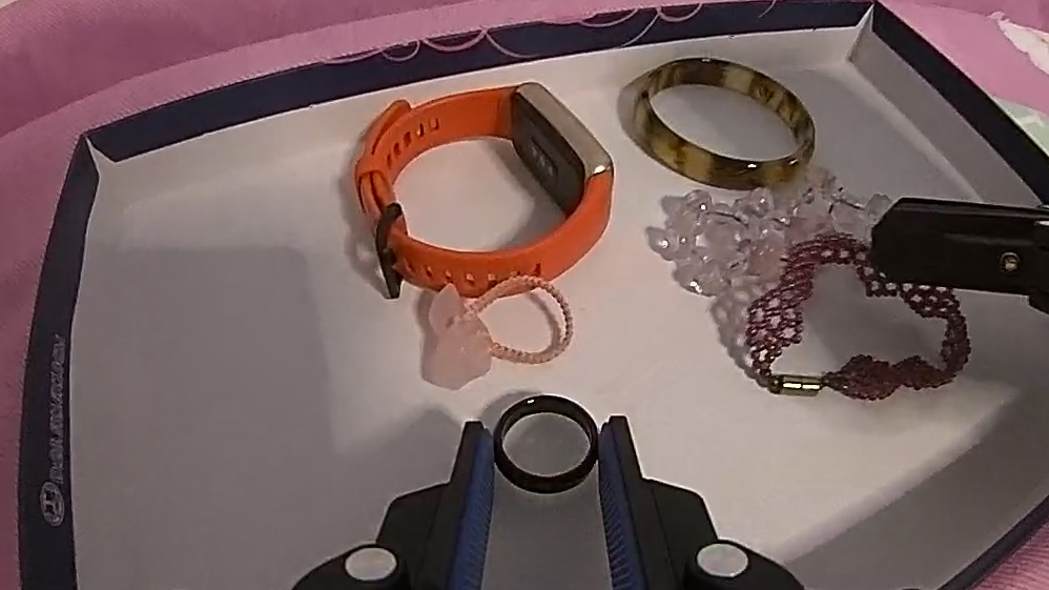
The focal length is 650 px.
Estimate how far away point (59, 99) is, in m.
0.21
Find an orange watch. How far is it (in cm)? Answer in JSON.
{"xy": [561, 155], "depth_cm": 16.5}
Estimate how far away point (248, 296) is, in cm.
15.3
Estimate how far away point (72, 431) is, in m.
0.11
